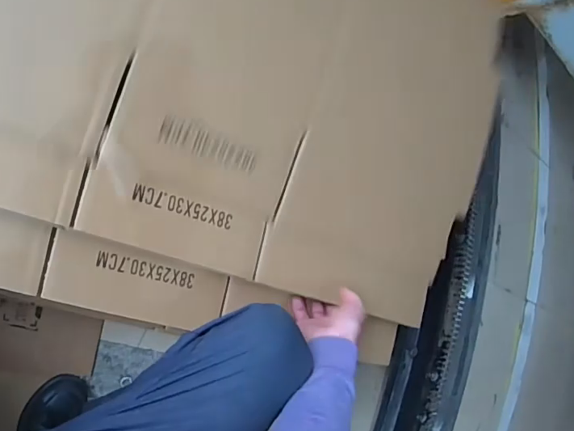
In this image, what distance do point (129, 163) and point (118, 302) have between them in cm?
17.6

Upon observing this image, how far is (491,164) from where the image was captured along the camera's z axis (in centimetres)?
112.9

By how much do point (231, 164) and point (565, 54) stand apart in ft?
3.716

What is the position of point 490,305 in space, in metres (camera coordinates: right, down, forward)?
(0.621, 0.247, 1.373)

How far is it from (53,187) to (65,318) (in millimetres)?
269

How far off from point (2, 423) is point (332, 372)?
48.7cm

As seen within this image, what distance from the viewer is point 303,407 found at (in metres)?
0.500

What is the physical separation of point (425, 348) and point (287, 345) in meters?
0.655

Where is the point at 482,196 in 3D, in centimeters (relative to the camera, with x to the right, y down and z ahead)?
(46.3, -4.8, 109.7)

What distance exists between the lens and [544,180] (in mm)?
1654

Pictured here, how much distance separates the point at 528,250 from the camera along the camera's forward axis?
1549 mm

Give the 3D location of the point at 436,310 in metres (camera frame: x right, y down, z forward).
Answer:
(0.349, 0.204, 1.084)

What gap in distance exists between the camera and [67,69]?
0.479 m

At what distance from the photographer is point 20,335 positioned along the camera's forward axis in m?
0.629

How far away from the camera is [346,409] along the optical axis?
1.660 feet

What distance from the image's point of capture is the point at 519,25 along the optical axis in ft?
5.283

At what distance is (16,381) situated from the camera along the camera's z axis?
61.9 centimetres
